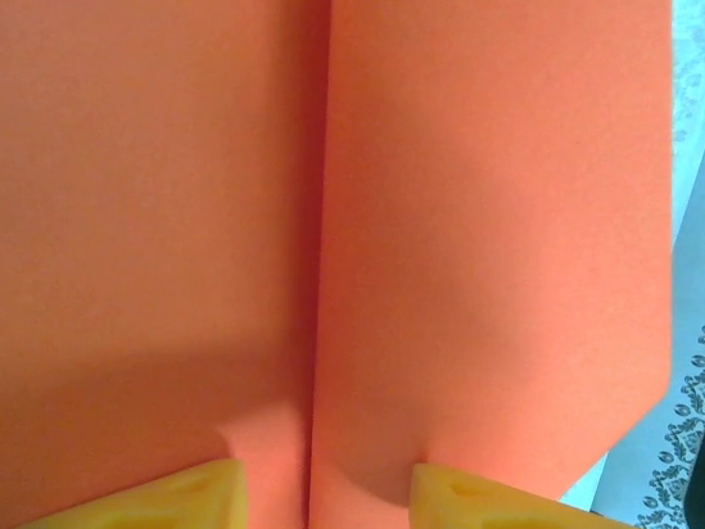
the orange sheet at x=493, y=328 side relative to gripper (left/right): right
fingertip plane to the orange sheet at x=493, y=328 (mm): 7
